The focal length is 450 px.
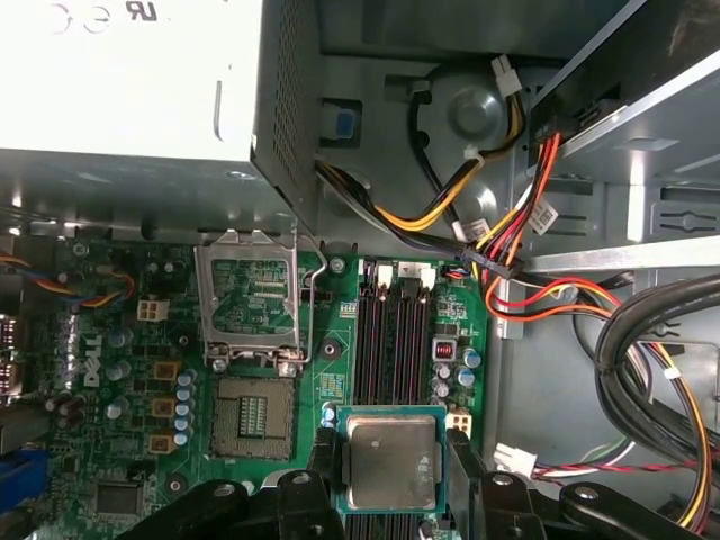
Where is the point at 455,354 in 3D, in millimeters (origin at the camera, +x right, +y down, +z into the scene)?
(47, 39, 222)

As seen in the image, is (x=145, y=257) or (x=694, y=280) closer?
(x=694, y=280)

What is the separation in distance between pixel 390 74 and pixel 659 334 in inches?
7.18

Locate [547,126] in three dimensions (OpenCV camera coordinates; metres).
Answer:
(0.080, -0.064, 0.189)

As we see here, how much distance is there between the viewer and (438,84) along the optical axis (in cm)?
24.1

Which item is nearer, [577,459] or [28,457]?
[28,457]

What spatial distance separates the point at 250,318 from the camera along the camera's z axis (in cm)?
22.8

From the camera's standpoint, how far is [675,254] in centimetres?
11.4

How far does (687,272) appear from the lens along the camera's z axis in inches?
7.25

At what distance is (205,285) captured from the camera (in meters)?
0.21

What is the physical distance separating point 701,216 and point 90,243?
1.063 ft

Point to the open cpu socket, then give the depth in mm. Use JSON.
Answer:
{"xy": [253, 417], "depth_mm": 226}

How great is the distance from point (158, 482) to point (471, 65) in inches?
10.76

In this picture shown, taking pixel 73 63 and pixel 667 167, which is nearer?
pixel 73 63

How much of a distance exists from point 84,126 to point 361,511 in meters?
0.14

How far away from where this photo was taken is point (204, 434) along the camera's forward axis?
8.91 inches

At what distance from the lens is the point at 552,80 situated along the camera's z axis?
0.21m

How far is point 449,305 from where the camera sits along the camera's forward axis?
23.1 centimetres
